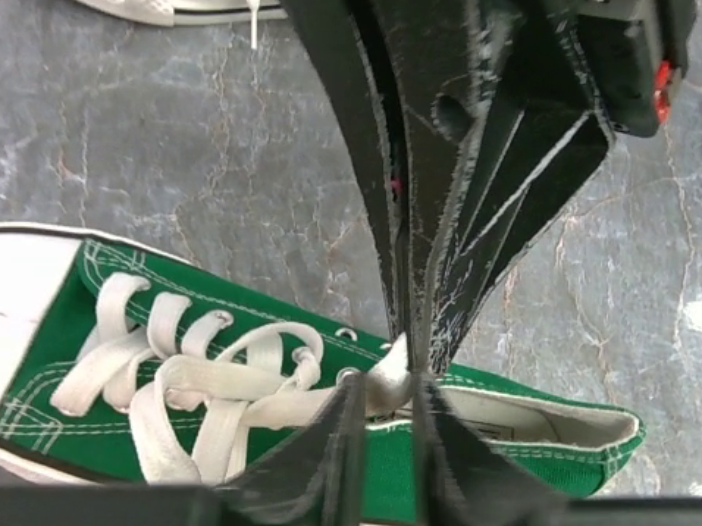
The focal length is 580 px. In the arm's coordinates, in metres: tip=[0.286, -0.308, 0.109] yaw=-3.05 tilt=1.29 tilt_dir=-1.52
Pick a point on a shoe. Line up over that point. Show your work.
Shoe: pixel (55, 328)
Where the gripper would land: (387, 387)
Gap right in the picture: about -0.106 m
Gap up in the picture: about 0.029 m
Picture right, in the arm's axes = (cos(yaw), sin(yaw)) = (cos(-3.05), sin(-3.05)) = (-0.996, -0.091)
Picture up, in the arm's axes = (-sin(yaw), cos(yaw)) = (0.091, -0.996)
Move = gap right * picture right + gap up * picture up = -0.106 * (-0.996, -0.091) + 0.029 * (0.091, -0.996) = (0.108, -0.019) m
Target = tip + move = (0.286, -0.308) + (0.108, -0.019) = (0.394, -0.327) m
Distance to move = sqrt(0.108^2 + (-0.019)^2) = 0.110 m
Lined up to begin with (within 0.02 m)? 0.110 >= 0.02, so no
